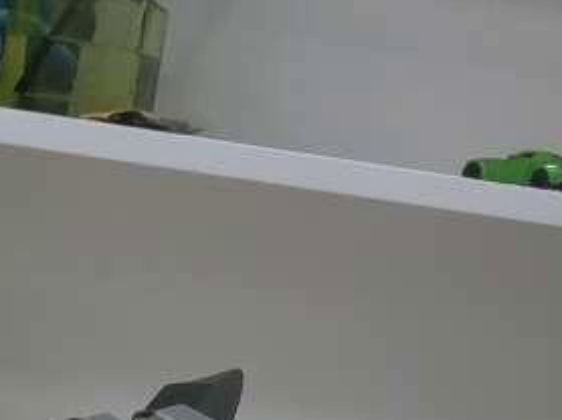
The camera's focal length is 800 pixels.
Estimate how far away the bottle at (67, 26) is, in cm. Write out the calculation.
Physical span ≈ 9.7 cm
Edges: (8, 18), (164, 40)
Span in the image = √((164 - 8)² + (40 - 18)²) = 158 px
Depth = focal length × physical span / span in the image = 800 × 9.7 / 158 = 49.1 cm
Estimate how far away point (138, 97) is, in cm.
52.0
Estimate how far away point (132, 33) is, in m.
0.51
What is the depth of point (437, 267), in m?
0.66
